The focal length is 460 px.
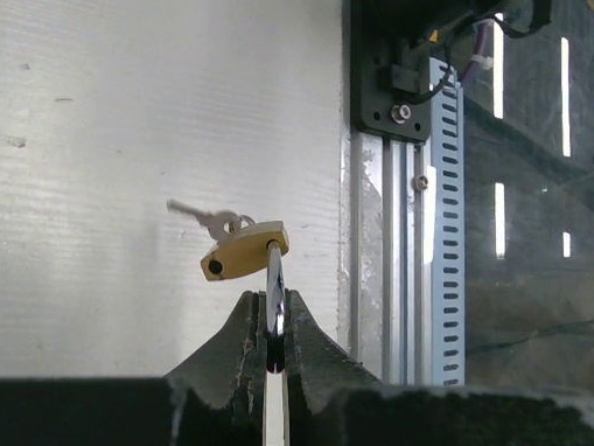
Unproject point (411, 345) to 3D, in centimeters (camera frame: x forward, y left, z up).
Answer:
(33.1, -8.3, -8.8)

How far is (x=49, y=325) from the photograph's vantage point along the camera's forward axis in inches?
7.98

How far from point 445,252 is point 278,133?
16.8 centimetres

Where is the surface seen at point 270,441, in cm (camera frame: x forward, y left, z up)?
(25.7, 1.5, -12.6)

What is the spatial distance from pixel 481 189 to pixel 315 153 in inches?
6.80

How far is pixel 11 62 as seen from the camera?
0.20 metres

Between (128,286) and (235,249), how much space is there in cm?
9.5

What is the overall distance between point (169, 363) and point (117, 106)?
134mm

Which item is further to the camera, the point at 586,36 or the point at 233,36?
the point at 586,36

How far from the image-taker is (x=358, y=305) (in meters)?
0.31

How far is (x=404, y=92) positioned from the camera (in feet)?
1.08

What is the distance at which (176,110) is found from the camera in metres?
0.25

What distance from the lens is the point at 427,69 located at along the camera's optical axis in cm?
35.2

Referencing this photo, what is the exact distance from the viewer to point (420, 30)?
319 mm

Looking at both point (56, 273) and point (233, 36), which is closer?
point (56, 273)

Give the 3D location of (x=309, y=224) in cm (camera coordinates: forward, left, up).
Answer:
(28.9, -0.8, -0.1)

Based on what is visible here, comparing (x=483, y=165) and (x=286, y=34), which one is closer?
(x=286, y=34)

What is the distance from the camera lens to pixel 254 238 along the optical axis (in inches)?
6.12

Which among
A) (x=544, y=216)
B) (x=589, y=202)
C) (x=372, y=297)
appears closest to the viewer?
(x=372, y=297)

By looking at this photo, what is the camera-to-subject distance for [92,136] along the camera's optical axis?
0.725ft

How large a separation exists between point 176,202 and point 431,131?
214mm

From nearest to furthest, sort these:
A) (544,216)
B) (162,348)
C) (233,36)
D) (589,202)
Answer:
(162,348) → (233,36) → (544,216) → (589,202)

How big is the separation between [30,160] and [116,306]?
0.258 feet
